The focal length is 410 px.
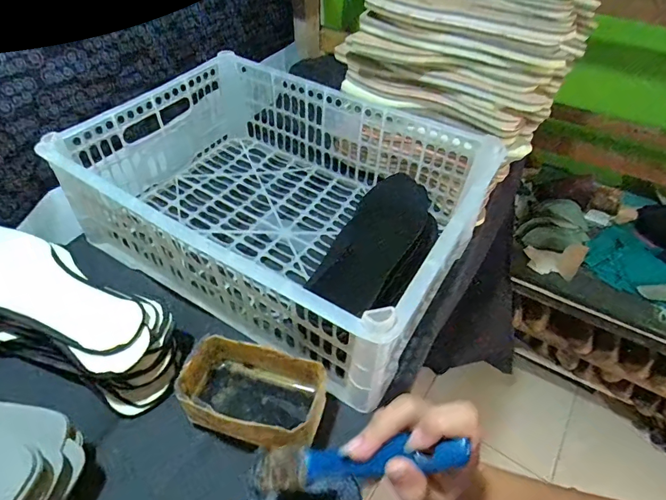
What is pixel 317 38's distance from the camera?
3.301 ft

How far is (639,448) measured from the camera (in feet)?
4.005

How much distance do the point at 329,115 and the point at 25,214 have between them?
47.9 cm

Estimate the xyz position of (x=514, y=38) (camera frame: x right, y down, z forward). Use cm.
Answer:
(19.2, -22.5, 43.9)

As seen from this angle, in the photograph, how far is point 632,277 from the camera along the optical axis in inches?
32.99

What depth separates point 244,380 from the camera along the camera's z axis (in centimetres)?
42.1

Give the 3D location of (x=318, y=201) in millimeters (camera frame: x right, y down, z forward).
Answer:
(-21, -71, 611)

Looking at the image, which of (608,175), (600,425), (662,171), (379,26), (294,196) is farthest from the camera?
(600,425)

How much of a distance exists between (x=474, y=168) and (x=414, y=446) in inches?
14.51

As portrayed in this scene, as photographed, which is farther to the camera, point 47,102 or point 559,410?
point 559,410

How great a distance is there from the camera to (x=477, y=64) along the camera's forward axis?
47.3cm

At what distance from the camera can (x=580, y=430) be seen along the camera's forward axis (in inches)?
50.68

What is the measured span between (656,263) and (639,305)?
0.103m

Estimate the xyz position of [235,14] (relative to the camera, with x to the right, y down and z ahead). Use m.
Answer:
(-0.205, -0.499, 0.875)

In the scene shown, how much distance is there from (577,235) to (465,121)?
1.820 feet

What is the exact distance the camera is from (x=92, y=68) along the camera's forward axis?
0.659 m

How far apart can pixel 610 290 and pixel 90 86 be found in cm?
103.0

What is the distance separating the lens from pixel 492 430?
128.5 cm

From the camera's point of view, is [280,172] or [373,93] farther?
[280,172]

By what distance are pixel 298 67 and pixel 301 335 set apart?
0.819m

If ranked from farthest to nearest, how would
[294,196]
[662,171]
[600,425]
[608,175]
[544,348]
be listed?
[600,425] → [544,348] → [608,175] → [662,171] → [294,196]

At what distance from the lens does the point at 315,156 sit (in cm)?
64.8

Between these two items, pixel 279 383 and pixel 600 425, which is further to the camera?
pixel 600 425
